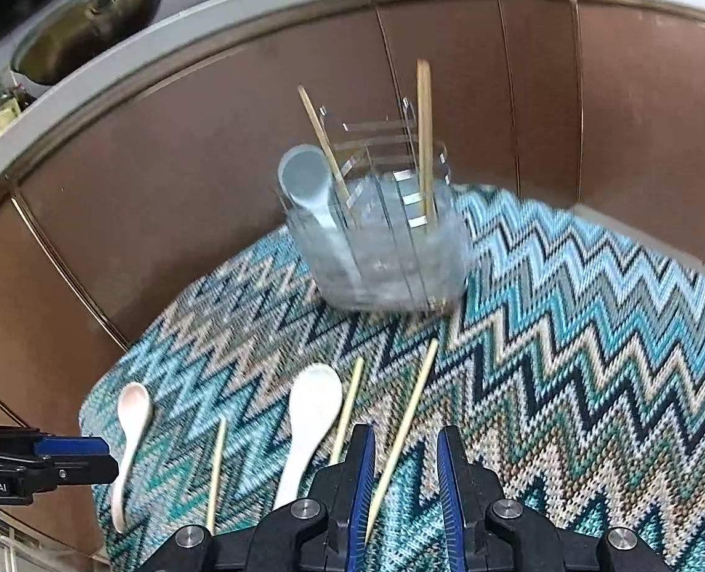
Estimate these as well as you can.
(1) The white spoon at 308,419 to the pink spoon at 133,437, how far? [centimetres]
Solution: 19.7 centimeters
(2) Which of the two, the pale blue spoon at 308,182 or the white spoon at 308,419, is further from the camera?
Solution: the pale blue spoon
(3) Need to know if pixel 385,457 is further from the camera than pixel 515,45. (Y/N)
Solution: N
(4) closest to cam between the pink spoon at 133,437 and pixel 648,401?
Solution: pixel 648,401
